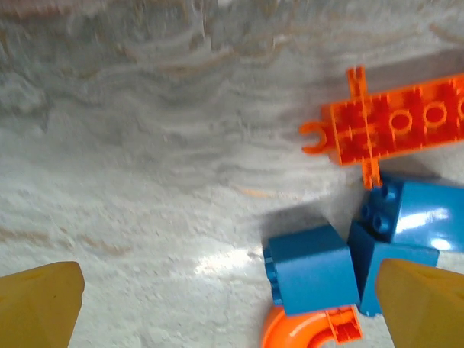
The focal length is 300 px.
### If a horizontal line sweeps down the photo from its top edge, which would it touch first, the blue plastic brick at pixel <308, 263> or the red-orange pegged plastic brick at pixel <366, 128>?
the red-orange pegged plastic brick

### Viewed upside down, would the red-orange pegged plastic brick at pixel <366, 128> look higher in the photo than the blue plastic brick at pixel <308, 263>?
no

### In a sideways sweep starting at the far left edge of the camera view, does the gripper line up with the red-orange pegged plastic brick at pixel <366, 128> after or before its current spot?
after

